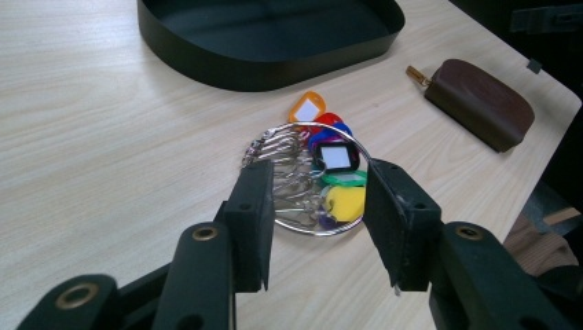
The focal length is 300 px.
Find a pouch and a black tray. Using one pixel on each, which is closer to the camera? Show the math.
Pouch: at (470, 95), depth ≈ 29.2 cm
Black tray: at (245, 44), depth ≈ 26.4 cm
Depths: 26.4 < 29.2
Closer to the camera: black tray
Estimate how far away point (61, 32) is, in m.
0.21
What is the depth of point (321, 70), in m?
0.27
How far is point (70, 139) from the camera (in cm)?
16.6
